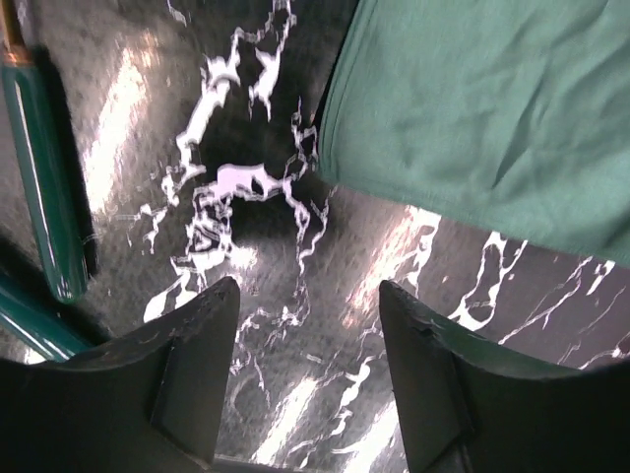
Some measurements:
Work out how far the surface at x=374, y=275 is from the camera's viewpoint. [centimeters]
That's 18.3cm.
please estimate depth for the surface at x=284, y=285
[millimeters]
175mm.
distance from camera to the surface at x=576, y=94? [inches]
Around 6.5in.
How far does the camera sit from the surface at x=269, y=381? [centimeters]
Close to 19.7cm.
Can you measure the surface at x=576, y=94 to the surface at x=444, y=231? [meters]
Around 0.081m.
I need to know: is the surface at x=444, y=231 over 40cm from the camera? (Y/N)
N
